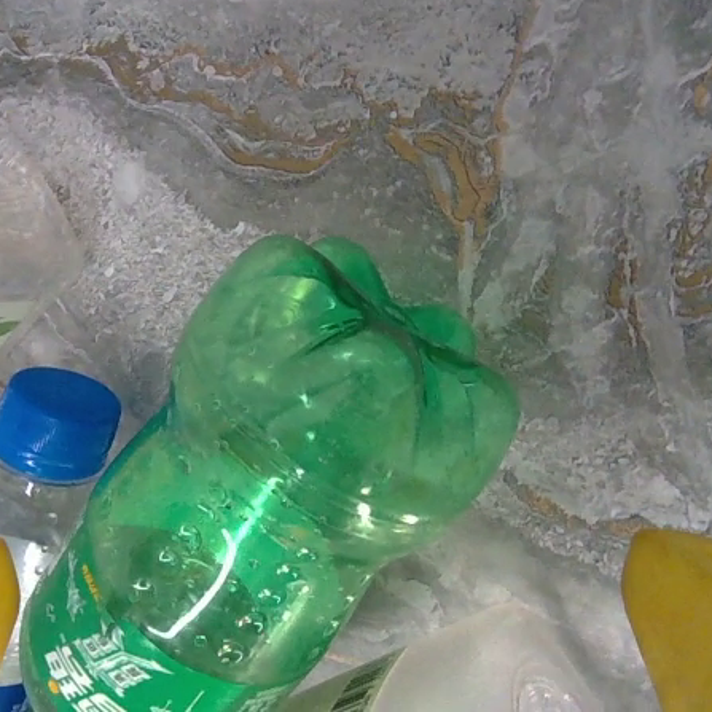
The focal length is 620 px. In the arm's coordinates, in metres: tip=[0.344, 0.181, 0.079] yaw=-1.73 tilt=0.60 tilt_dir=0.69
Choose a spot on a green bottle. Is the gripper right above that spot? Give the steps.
Green bottle: pixel (281, 488)
Going straight down, the gripper lands at: (349, 541)
Gap right in the image ≈ -0.010 m
Gap up in the image ≈ 0.010 m
Image right, in the arm's axes = (cos(yaw), sin(yaw)) = (cos(-1.73), sin(-1.73)) = (-0.159, -0.987)
Image up, in the arm's axes = (-sin(yaw), cos(yaw)) = (0.987, -0.159)
Move = gap right × image right + gap up × image up = -0.010 × (-0.159, -0.987) + 0.010 × (0.987, -0.159) = (0.011, 0.008) m
Goal = tip + move = (0.344, 0.181) + (0.011, 0.008) = (0.355, 0.189) m
Length of the move = √(0.011² + 0.008²) = 0.014 m
Lined up (within 0.02 m)? 0.014 < 0.02, so yes
